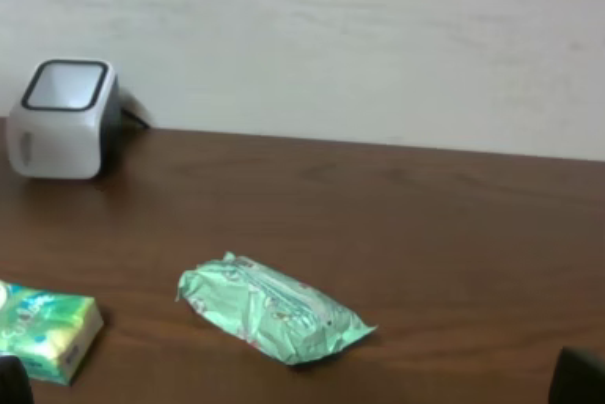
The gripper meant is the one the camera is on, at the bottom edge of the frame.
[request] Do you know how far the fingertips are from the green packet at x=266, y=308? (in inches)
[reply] 8.4 in.
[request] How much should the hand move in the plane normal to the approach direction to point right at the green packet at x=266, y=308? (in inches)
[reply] 0.4 in left, 4.2 in down.
